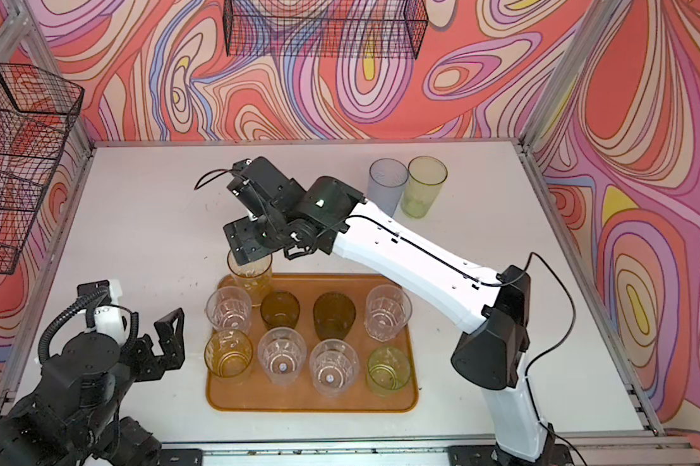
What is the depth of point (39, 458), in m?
0.445
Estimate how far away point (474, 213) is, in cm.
108.7
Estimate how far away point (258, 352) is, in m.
0.786
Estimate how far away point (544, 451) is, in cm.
64.0
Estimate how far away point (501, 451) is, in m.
0.654
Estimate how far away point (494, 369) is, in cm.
50.3
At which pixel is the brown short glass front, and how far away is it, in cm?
(278, 308), 85.8 cm
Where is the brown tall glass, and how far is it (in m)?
(333, 312), 0.849 m
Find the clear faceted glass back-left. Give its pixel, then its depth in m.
(230, 308), 0.912 m
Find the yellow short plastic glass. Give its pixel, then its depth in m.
(228, 353), 0.870 m
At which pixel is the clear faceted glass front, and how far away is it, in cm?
(282, 351), 87.0 cm
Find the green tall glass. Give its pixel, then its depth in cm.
(426, 174), 98.3 cm
